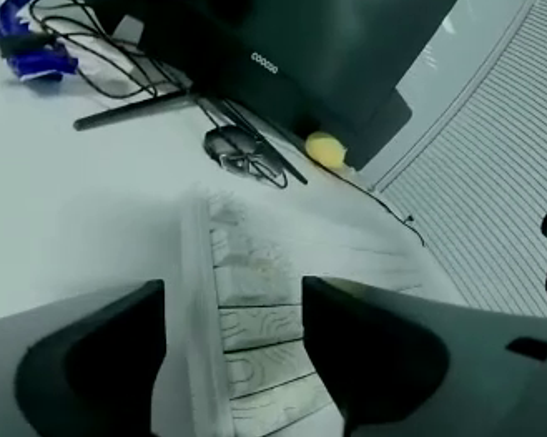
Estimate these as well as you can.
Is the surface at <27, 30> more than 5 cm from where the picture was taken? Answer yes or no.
Yes.

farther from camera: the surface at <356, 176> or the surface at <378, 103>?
The surface at <356, 176>.

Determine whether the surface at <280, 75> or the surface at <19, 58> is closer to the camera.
The surface at <19, 58>.

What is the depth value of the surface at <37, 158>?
Roughly 11.2 cm.

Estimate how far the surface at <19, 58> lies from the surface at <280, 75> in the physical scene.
Roughly 26.7 cm.

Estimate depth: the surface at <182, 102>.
Roughly 27.5 cm.

